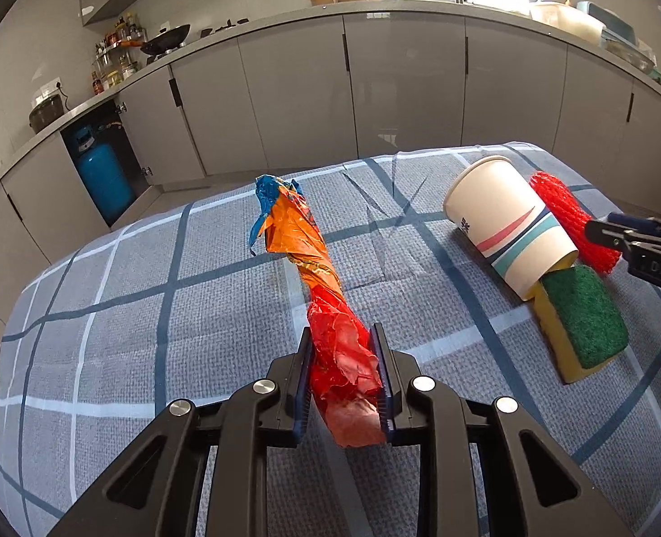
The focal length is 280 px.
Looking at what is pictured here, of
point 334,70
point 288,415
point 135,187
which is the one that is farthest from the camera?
point 135,187

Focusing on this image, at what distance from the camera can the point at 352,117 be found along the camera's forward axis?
981 millimetres

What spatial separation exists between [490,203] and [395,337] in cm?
10.3

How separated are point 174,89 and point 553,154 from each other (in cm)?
173.0

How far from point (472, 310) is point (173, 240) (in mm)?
270

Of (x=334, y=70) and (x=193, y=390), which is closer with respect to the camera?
(x=193, y=390)

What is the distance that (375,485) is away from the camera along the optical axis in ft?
0.327

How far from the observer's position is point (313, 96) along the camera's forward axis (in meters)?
0.945

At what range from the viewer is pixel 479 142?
917mm

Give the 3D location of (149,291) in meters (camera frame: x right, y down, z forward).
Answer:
(-0.158, 0.021, 0.206)

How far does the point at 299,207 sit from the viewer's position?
0.150 metres

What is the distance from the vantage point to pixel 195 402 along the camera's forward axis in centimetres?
14.0

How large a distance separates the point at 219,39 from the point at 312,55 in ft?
1.348

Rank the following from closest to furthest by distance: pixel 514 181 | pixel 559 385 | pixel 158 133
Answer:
pixel 559 385
pixel 514 181
pixel 158 133

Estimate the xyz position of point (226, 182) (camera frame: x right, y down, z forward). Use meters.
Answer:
(-0.551, -0.453, 1.357)

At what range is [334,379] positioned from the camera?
89 millimetres

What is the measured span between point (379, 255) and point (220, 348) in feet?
0.409

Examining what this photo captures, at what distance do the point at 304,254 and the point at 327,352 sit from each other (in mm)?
60

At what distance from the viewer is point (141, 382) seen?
0.490 ft

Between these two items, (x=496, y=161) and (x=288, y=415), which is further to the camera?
(x=496, y=161)

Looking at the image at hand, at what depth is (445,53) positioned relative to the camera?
0.693 metres

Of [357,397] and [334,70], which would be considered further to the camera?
[334,70]

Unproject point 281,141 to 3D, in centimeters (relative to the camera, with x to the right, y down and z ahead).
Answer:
(-21.6, -55.7, 112.4)
